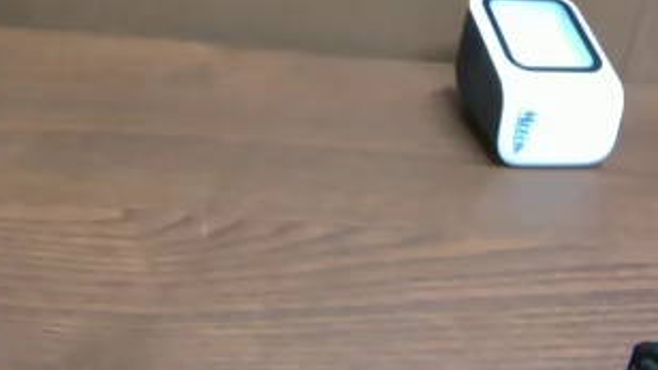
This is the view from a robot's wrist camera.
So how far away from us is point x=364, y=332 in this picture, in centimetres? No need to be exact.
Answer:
Approximately 35 cm.
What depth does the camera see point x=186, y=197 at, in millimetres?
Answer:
Approximately 416 mm.
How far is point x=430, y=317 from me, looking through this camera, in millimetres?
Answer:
Approximately 360 mm.
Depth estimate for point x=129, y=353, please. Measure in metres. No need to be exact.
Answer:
Approximately 0.31 m.
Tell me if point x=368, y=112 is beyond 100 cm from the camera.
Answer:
No.
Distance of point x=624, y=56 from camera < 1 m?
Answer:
Yes.
